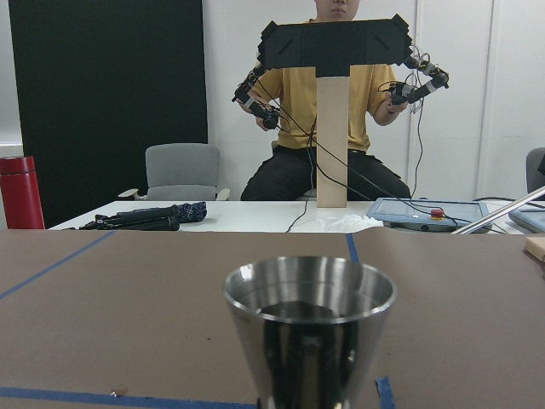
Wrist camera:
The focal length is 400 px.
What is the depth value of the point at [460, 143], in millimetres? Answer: 2409mm
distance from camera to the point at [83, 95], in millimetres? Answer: 2396mm
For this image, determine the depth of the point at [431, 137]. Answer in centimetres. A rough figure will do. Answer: 241cm
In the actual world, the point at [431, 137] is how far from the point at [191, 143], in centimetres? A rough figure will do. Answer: 145cm
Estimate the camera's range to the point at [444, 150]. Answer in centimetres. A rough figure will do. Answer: 243cm
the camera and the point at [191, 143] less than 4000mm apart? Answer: yes
